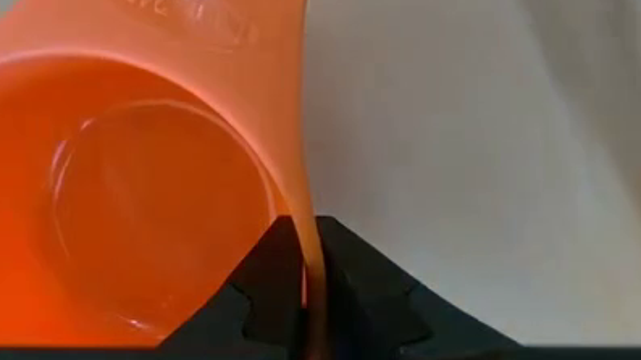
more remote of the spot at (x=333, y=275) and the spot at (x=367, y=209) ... the spot at (x=367, y=209)
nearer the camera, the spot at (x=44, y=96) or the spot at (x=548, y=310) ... the spot at (x=44, y=96)
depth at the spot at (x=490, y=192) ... 6.1 in
